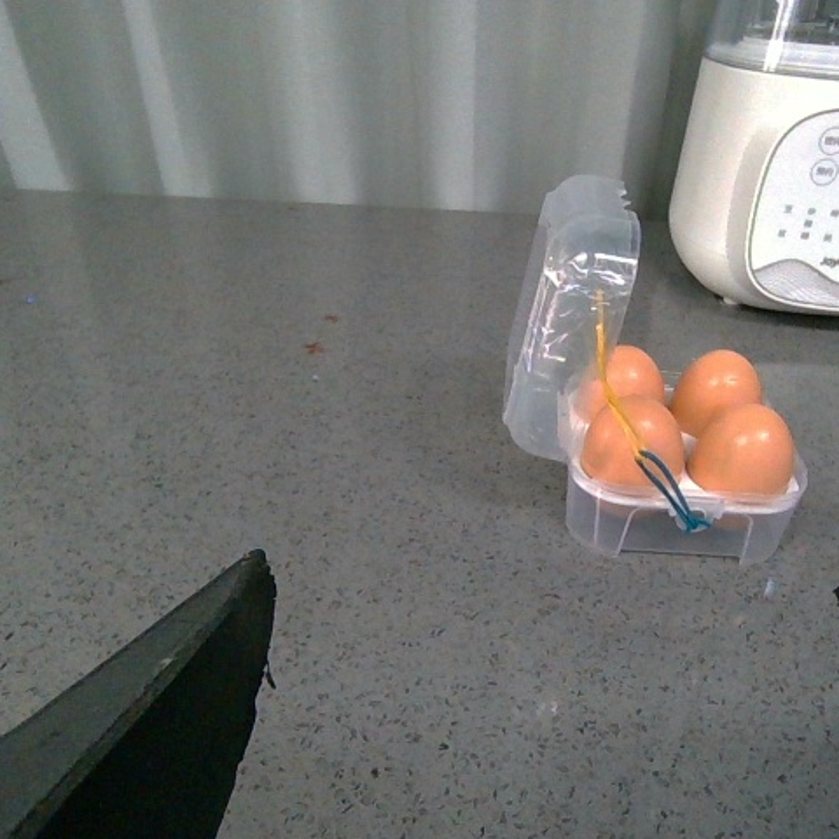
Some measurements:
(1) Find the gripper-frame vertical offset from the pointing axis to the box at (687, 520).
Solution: Down 0.101m
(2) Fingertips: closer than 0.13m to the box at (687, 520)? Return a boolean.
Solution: False
